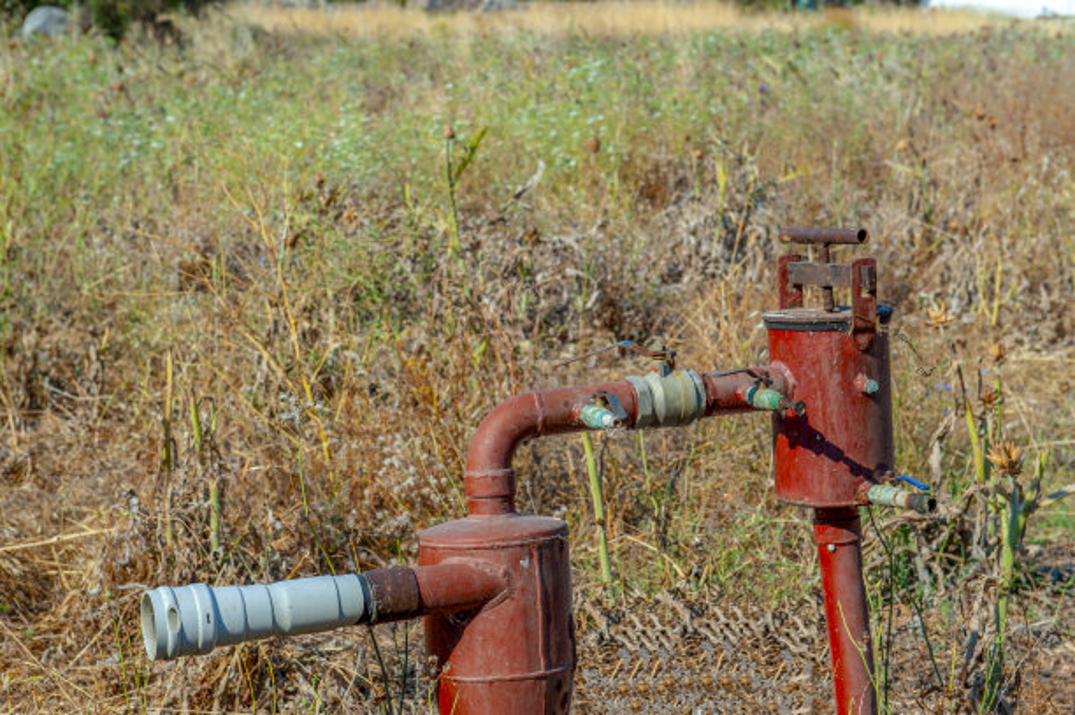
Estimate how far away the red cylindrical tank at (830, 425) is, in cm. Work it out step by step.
Edges: (824, 312), (837, 507)
Physical size: about 29.2 cm
Apparent size = sqrt((837 - 824)^2 + (507 - 312)^2) = 195 px
Focal length: about 2520 px
Depth = focal length * physical size / apparent size = 2520 * 29.2 / 195 = 377.4 cm
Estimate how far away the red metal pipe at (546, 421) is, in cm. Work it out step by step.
Edges: (467, 509), (631, 387)
Physical size: about 28.7 cm
Apparent size = sqrt((631 - 467)^2 + (509 - 387)^2) = 204 px
Depth = focal length * physical size / apparent size = 2520 * 28.7 / 204 = 354.5 cm
